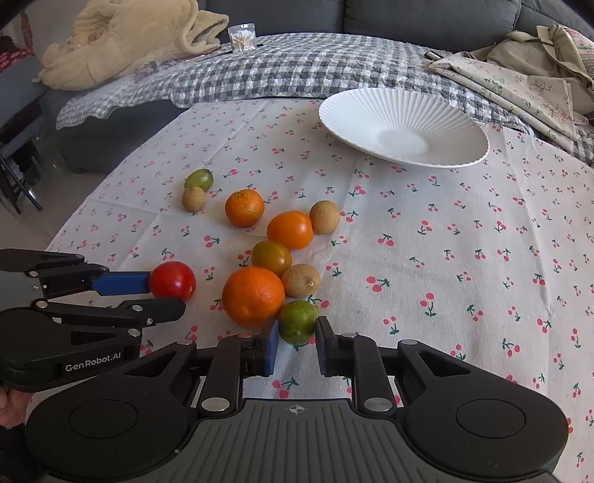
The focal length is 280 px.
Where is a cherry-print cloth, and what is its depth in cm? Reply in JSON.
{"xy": [445, 259], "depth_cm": 20.9}
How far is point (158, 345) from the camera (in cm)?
19.3
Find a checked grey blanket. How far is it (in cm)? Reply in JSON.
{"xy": [278, 70], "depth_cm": 43.9}
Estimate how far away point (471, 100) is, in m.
0.341
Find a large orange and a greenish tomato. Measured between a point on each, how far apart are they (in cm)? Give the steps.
Large orange: pixel (253, 296), depth ≈ 17.3 cm
Greenish tomato: pixel (271, 255), depth ≈ 20.5 cm
Gap across the image ≈ 2.7 cm
Depth gap = 20.5 - 17.3 = 3.2 cm
Distance = √(gap across the image² + depth gap²) = √(2.7² + 3.2²) = 4.2 cm
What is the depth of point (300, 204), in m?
0.266
